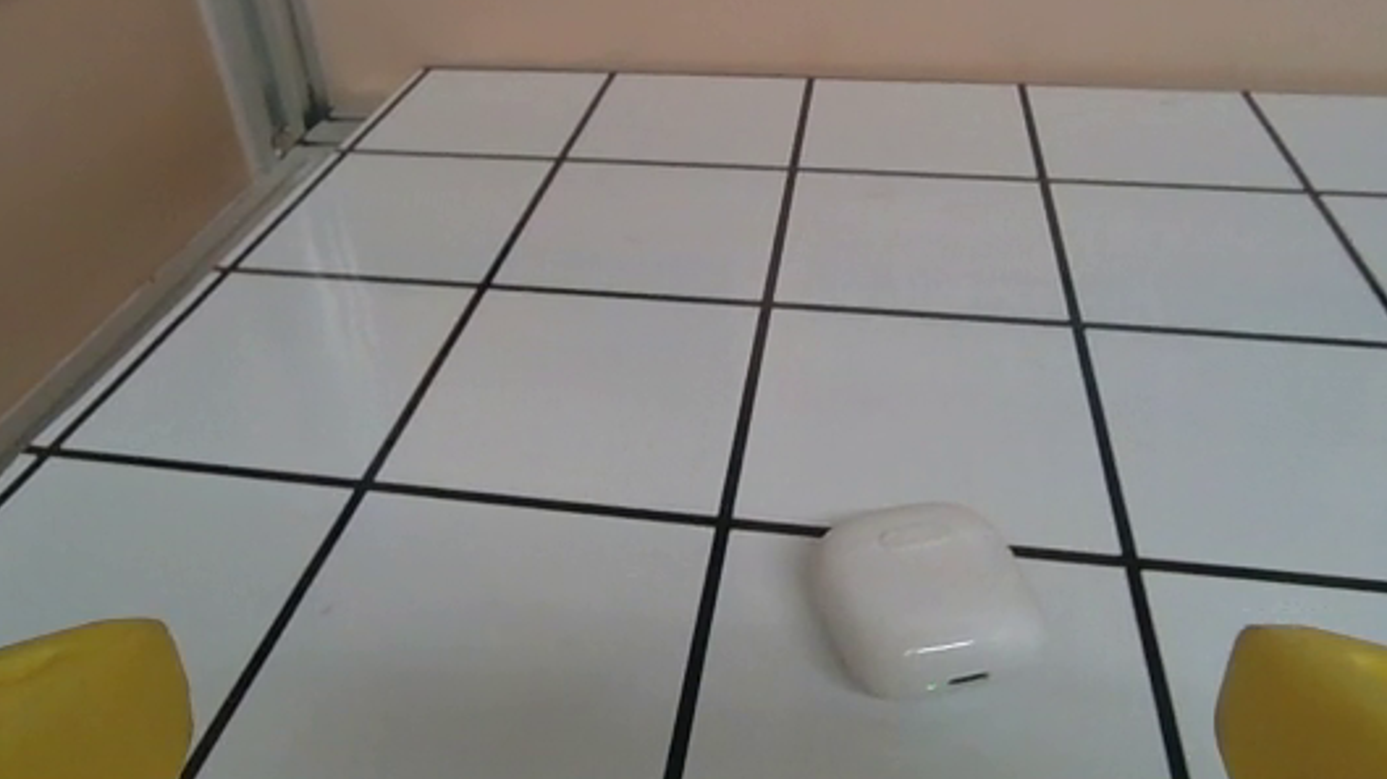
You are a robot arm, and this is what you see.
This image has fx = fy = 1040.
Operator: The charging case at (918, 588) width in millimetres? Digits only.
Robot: 45
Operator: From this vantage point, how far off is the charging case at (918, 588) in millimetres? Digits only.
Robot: 230
